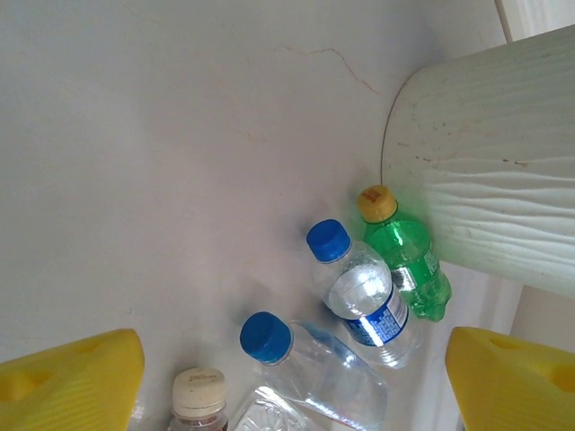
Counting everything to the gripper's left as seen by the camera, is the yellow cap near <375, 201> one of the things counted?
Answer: No.
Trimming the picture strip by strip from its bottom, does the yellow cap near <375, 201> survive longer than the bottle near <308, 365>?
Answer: Yes.
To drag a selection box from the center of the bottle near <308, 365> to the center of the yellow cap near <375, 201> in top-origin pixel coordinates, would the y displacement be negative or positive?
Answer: Negative.
